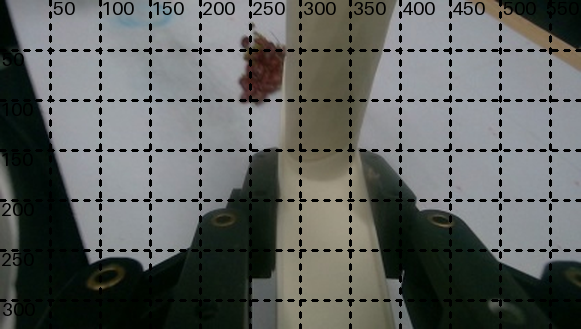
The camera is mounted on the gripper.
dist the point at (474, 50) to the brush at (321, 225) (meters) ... 0.355
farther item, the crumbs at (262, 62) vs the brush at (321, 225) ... crumbs
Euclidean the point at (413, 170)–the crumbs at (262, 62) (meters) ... 0.161
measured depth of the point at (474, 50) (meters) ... 0.336
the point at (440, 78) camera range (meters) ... 0.298
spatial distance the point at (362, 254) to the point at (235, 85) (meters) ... 0.210
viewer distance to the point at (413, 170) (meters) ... 0.228
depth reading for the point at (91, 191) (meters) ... 0.186
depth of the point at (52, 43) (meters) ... 0.257
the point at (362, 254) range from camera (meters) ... 0.076
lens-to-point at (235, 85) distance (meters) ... 0.254
